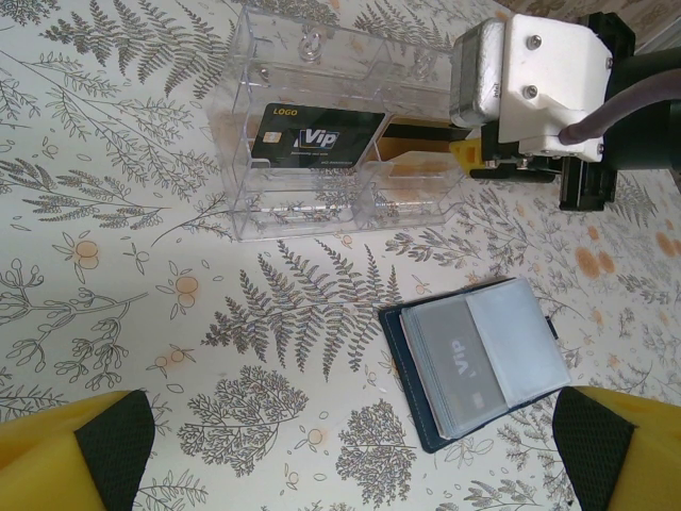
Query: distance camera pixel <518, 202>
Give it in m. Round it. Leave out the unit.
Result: 0.46
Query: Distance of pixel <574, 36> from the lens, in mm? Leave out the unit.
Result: 175
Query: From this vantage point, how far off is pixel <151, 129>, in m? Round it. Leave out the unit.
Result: 0.28
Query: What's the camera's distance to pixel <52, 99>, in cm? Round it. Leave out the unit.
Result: 26
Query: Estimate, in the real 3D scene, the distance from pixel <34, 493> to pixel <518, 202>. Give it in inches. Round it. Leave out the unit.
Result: 19
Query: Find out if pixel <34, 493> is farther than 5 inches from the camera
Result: nope
